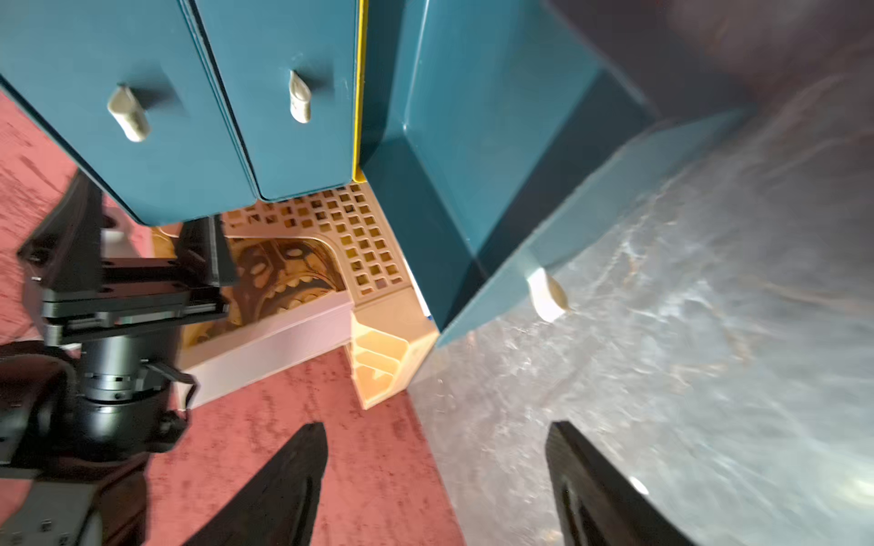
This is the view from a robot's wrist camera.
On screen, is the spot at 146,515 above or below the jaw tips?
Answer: below
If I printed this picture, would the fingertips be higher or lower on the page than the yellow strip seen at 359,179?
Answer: lower
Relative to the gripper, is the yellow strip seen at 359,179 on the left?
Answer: yes
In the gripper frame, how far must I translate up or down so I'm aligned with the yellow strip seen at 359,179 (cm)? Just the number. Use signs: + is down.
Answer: -3.3
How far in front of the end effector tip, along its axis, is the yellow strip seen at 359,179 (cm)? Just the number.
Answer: 21.2
